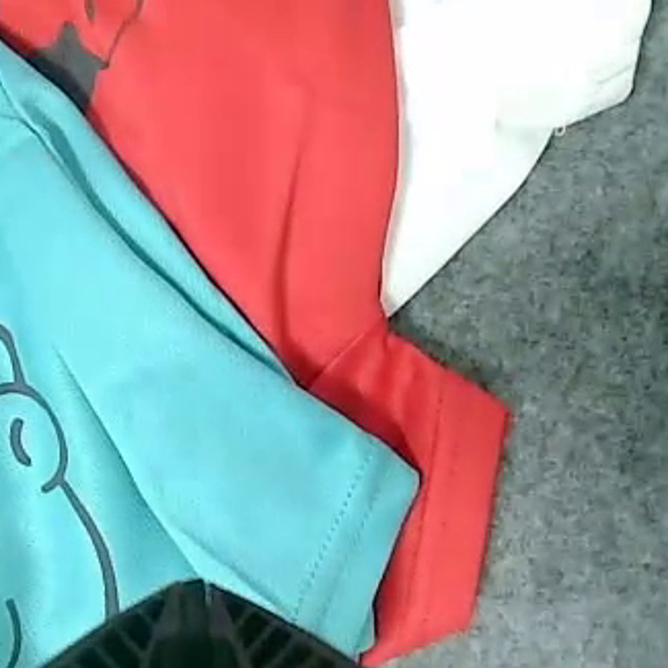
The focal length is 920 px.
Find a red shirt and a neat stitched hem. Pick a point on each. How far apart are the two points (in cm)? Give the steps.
Red shirt: pixel (235, 79), depth ≈ 20.1 cm
Neat stitched hem: pixel (432, 582), depth ≈ 23.6 cm
Offset in the image plane ≈ 12.4 cm
Depth offset = 23.6 − 20.1 = 3.5 cm
Total distance = √(offset in the image plane² + depth offset²) = √(12.4² + 3.5²) = 12.9 cm
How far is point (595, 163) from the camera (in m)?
0.239
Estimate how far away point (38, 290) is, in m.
0.209
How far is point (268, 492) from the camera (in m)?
0.219
